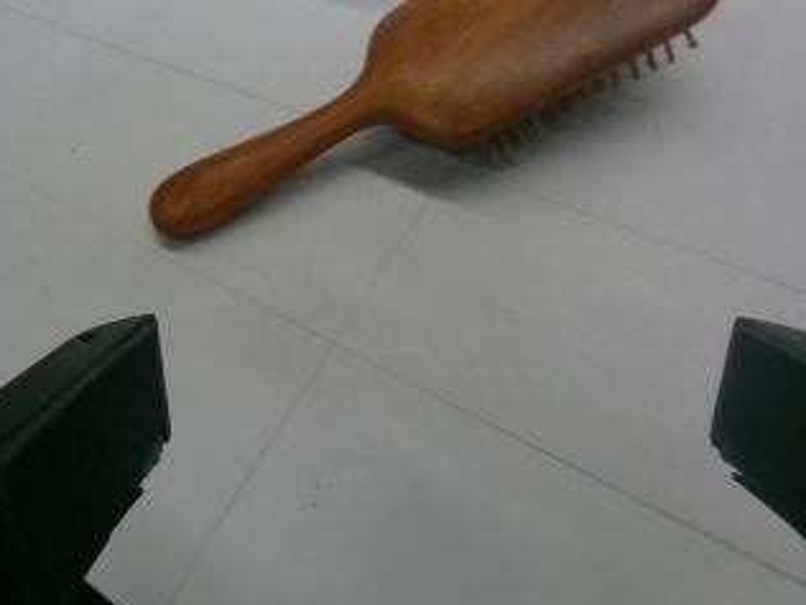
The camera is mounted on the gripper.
Pushing the narrow handle from its right side in the image, would it travel toward the edge or the middle of the photo? -> the edge
If only the right half of the picture were kept, would the narrow handle be cropped out? -> yes
